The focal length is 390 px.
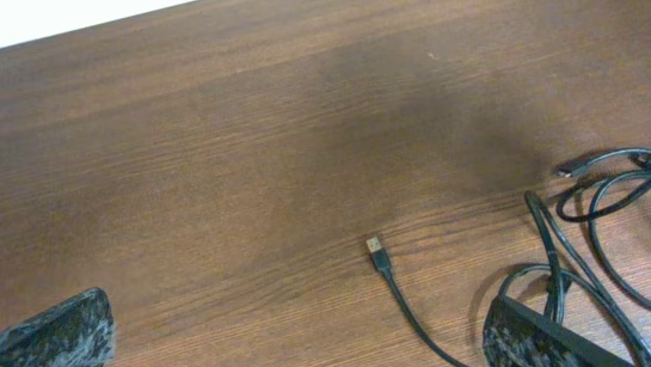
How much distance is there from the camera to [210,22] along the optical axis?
0.505 metres

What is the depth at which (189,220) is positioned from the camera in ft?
1.284

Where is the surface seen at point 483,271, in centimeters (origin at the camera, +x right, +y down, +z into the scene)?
(14.6, 8.2, 37.0)

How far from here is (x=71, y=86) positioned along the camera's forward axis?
46.4 centimetres

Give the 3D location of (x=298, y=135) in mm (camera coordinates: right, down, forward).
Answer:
(-31, -53, 432)

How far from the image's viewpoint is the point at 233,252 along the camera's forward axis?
0.377 m

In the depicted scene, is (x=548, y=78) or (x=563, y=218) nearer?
(x=563, y=218)

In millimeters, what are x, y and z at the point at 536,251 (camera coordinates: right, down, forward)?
(200, 65, 378)

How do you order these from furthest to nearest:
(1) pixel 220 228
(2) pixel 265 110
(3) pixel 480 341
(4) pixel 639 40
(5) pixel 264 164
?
(4) pixel 639 40, (2) pixel 265 110, (5) pixel 264 164, (1) pixel 220 228, (3) pixel 480 341

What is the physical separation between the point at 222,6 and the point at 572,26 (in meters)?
0.453

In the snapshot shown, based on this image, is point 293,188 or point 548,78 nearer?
point 293,188

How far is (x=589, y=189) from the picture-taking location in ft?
1.326

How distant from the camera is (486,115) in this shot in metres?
0.442

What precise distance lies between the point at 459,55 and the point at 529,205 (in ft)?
0.653

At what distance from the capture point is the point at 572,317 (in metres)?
0.354

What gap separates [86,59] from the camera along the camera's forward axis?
0.482 m

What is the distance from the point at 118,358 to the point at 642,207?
1.699 ft

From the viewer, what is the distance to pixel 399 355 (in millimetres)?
341

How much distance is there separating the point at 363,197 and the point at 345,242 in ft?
0.165

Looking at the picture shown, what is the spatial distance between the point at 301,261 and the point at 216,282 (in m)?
0.083

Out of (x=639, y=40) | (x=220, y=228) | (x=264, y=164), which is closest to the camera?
(x=220, y=228)

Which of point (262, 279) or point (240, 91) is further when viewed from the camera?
point (240, 91)
